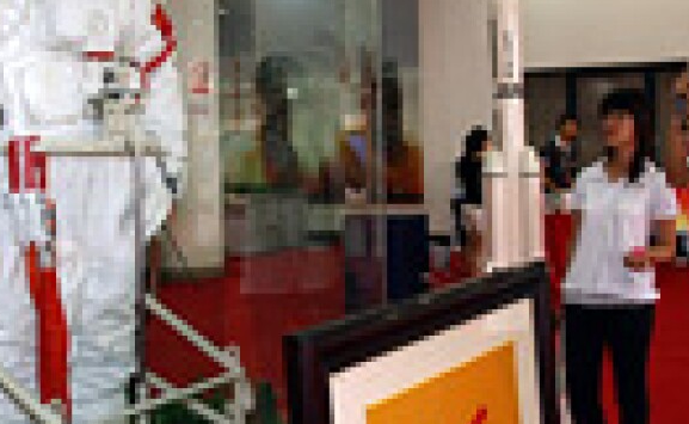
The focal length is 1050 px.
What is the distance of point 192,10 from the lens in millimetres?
2867

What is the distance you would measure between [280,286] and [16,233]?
3.72 feet

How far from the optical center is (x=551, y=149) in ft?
25.5

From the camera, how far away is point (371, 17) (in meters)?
3.36

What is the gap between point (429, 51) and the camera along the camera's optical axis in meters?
9.76

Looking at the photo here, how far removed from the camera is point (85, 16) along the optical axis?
7.92 feet

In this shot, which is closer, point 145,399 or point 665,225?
point 145,399

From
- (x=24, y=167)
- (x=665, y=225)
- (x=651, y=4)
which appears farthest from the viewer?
(x=651, y=4)

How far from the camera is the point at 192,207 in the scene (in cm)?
285

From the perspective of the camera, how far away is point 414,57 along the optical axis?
387 inches

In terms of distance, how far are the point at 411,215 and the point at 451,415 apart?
5195 mm

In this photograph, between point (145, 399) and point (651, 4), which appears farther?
point (651, 4)

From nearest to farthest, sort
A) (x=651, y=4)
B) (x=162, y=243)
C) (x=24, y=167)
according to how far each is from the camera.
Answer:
(x=24, y=167)
(x=162, y=243)
(x=651, y=4)

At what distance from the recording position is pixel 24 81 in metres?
2.31

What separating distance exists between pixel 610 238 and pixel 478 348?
2455 millimetres

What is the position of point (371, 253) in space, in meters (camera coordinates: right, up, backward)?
(0.09, -0.14, -3.56)

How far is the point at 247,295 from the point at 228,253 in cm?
18

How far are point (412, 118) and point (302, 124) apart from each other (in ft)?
20.3

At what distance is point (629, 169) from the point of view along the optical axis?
3284 mm

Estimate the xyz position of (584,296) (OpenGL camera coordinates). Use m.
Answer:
(0.74, -0.26, -3.23)

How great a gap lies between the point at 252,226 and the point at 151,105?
0.63 meters

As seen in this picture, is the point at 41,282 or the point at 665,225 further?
the point at 665,225

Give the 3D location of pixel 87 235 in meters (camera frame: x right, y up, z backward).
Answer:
(-0.60, -0.06, -2.45)
